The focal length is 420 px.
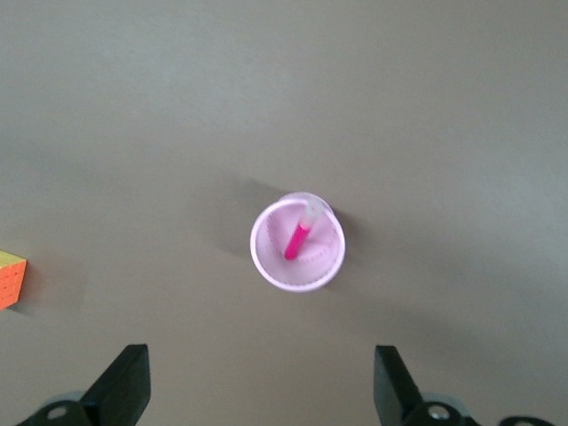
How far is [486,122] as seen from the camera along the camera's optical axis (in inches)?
18.10

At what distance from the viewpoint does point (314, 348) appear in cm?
51.3

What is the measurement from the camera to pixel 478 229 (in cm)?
47.8

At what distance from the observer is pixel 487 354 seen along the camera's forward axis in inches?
19.58

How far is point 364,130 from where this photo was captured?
47.2 centimetres

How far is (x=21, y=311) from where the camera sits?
54.0 cm

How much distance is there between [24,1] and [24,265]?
313mm

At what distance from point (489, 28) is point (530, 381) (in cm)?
41.2

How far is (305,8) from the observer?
45.8 centimetres

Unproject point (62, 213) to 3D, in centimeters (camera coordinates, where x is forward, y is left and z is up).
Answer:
(51.6, 27.3, -0.1)

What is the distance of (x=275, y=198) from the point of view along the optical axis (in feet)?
1.613

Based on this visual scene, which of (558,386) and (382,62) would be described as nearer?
(382,62)

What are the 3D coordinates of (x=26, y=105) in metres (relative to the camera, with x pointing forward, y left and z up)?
(0.500, 0.307, 0.128)

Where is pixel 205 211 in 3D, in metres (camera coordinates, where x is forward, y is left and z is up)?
(0.501, 0.094, 0.002)

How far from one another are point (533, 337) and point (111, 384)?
20.31 inches

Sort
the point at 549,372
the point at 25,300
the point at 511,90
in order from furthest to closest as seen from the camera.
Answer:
the point at 25,300, the point at 549,372, the point at 511,90

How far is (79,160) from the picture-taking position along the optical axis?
50.4 cm

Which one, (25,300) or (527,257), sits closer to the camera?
(527,257)

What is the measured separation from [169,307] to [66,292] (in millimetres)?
134

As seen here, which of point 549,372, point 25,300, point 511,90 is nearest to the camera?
point 511,90

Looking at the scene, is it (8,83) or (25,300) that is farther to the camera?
(25,300)

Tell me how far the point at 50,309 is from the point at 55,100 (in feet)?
0.861

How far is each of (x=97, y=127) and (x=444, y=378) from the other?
0.515m
